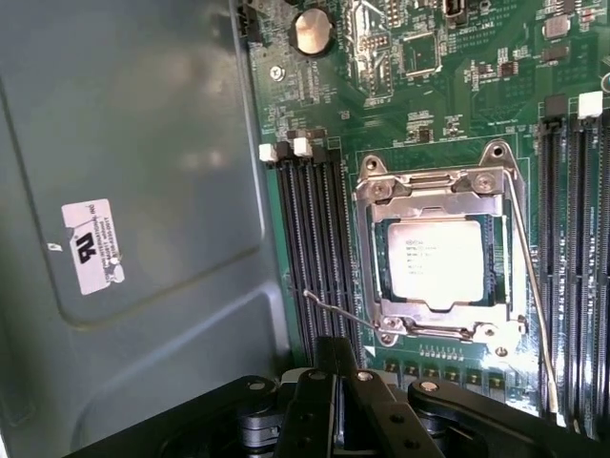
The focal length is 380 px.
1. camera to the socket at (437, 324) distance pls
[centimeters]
18.5 centimeters.
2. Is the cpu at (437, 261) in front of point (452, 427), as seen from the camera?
No.
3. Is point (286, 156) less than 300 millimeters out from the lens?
Yes.
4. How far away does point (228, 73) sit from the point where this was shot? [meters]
0.194 meters.
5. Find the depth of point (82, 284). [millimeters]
124 millimeters.
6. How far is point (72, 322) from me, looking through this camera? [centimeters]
12.1 centimeters.
